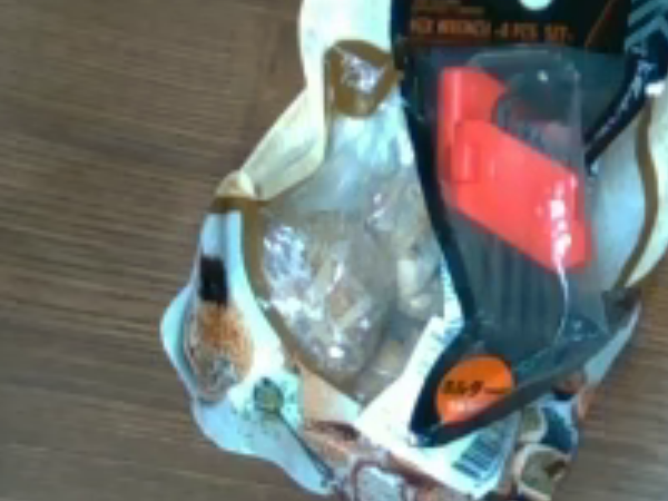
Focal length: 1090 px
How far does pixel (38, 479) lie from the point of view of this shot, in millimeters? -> The camera is 305 millimeters from pixel (38, 479).
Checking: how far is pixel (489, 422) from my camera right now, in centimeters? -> Around 28.1 centimeters.
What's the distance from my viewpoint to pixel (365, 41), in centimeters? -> That's 30.6 centimeters.
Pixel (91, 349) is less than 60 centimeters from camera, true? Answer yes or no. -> yes
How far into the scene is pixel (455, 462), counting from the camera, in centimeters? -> Its depth is about 31.1 centimeters.
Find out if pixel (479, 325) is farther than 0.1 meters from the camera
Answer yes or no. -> yes
